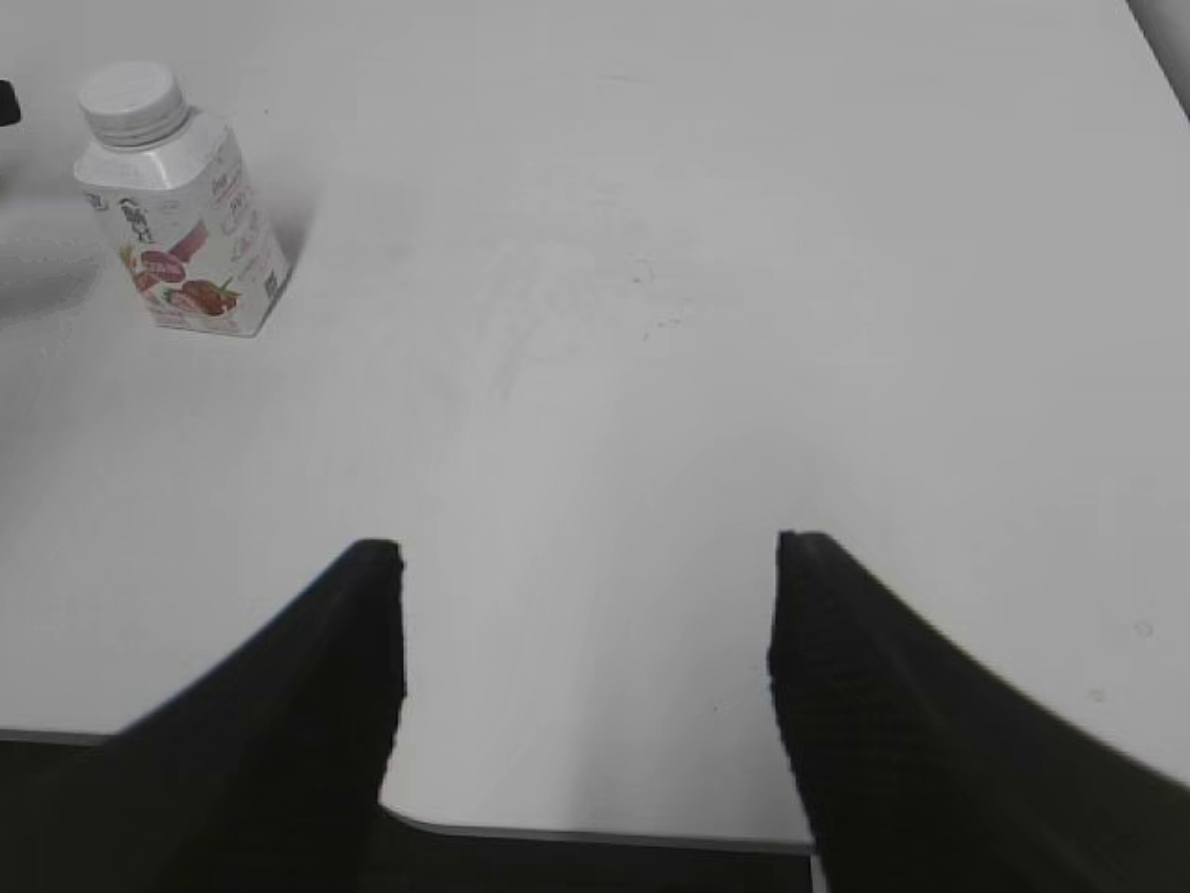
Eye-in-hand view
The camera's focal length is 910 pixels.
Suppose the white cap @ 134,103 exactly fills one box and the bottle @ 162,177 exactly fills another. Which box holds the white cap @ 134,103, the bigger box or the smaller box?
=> the smaller box
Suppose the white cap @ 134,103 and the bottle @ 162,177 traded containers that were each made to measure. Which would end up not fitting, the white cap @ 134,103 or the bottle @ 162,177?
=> the bottle
